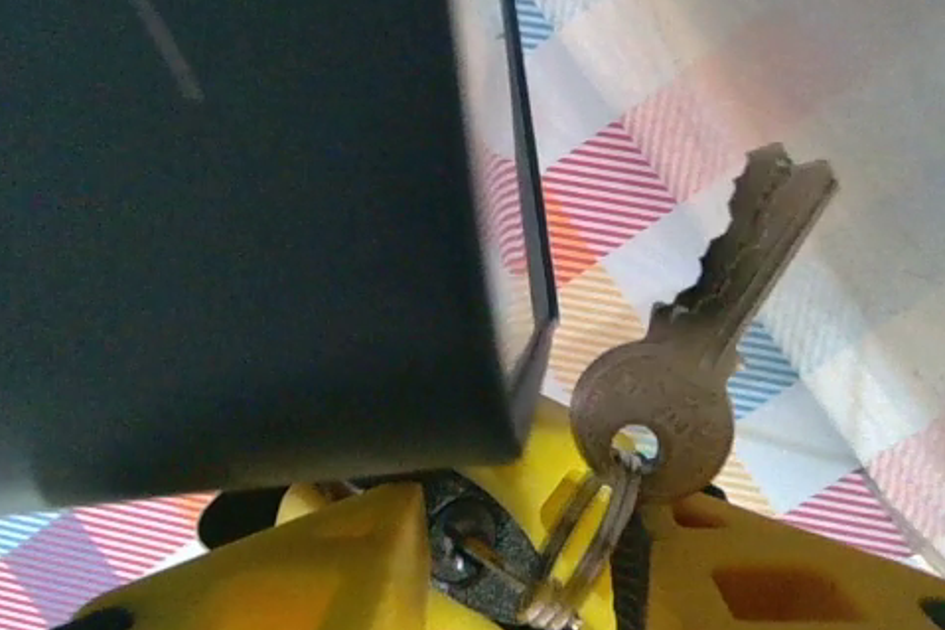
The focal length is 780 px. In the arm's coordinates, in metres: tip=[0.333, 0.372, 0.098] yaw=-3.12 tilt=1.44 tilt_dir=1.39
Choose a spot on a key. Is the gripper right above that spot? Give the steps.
Key: at (661, 382)
Spot straight below the gripper: right of the image
Gap right in the image ≈ -0.011 m
Gap up in the image ≈ 0.009 m
Image right, in the arm's axes = (cos(yaw), sin(yaw)) = (cos(-3.12), sin(-3.12)) = (-1.000, -0.022)
Image up, in the arm's axes = (-sin(yaw), cos(yaw)) = (0.022, -1.000)
Move = gap right × image right + gap up × image up = -0.011 × (-1.000, -0.022) + 0.009 × (0.022, -1.000) = (0.011, -0.009) m
Target = tip + move = (0.333, 0.372) + (0.011, -0.009) = (0.344, 0.363) m
Length of the move = √(0.011² + (-0.009)²) = 0.014 m
Lined up (within 0.02 m)? 0.014 < 0.02, so yes
